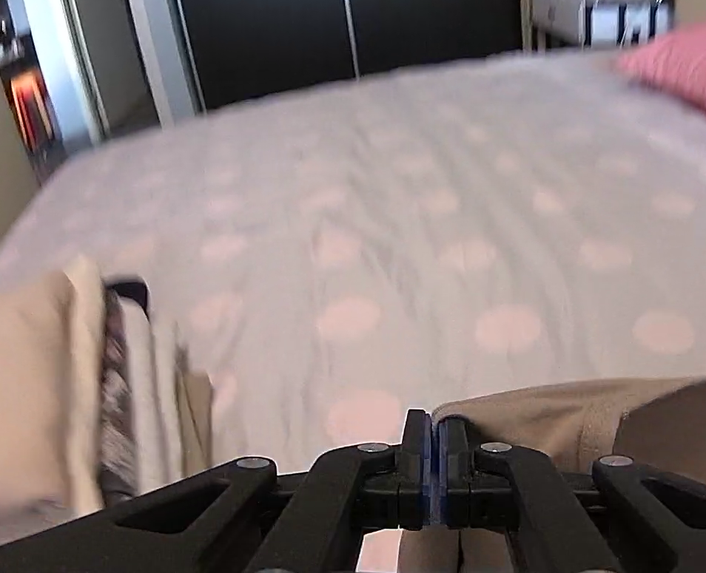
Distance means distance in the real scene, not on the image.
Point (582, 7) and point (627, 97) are 25.3 inches apart.
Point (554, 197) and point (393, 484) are 30.4 inches apart.
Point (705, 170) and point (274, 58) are 74.9 inches apart.
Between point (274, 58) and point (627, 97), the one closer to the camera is point (627, 97).
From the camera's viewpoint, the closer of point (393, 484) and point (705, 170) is point (393, 484).
